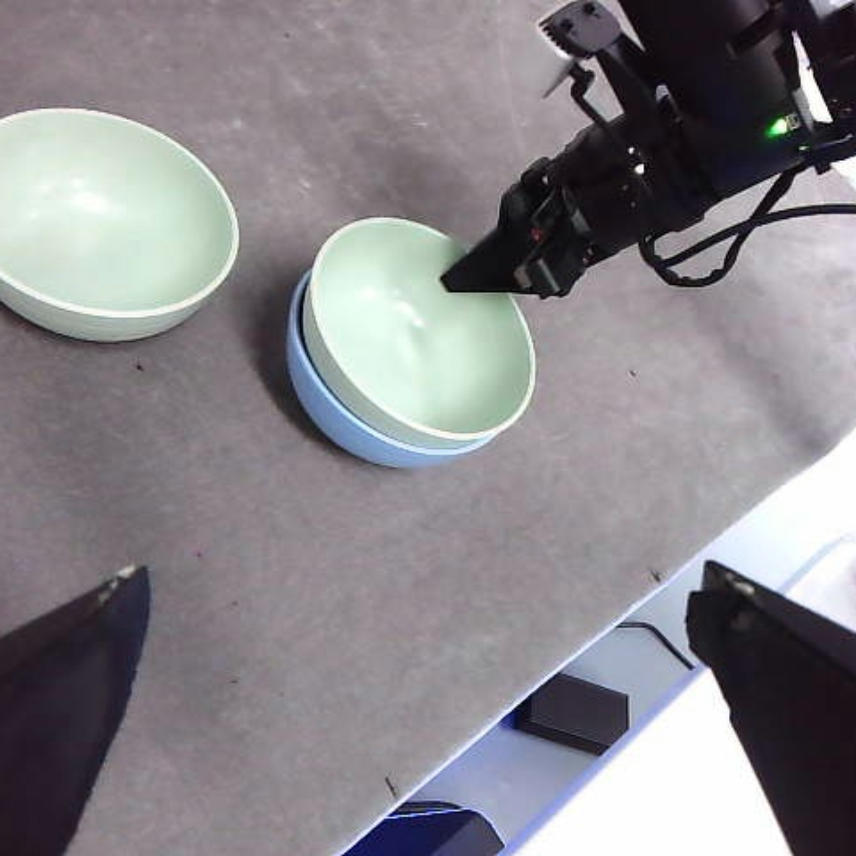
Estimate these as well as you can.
the blue bowl at (323, 405) offset from gripper (L/R) - left: 2.1 in
fingertips to the pale green bowl at (93, 223) - left: 7.4 in, up: 0.8 in, forward: 14.1 in
